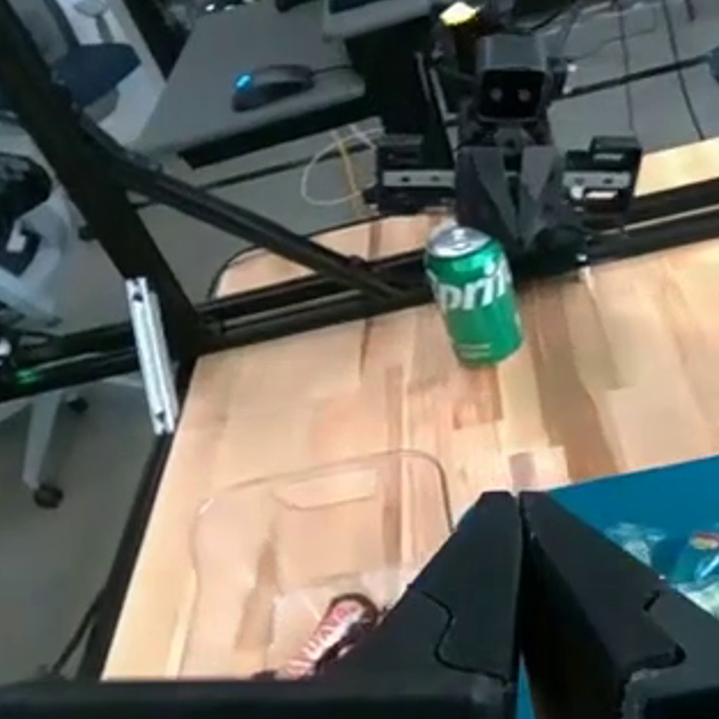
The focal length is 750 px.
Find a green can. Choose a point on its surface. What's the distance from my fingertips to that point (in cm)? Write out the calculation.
Where the fingertips would meet: pixel (525, 522), depth ≈ 10.9 cm
Green can: pixel (467, 265), depth ≈ 59.5 cm
Forward = object depth - fingertip depth = 59.5 - 10.9 = 48.6 cm
Right of the fingertips ≈ 0.1 cm
Down from the fingertips ≈ -12.2 cm
Straight-line distance = √(forward² + right² + down²) = √(48.6² + 0.1² + (-12.2)²) = 50.1 cm
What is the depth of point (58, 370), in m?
0.82
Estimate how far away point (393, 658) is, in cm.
6.1
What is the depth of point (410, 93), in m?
1.08
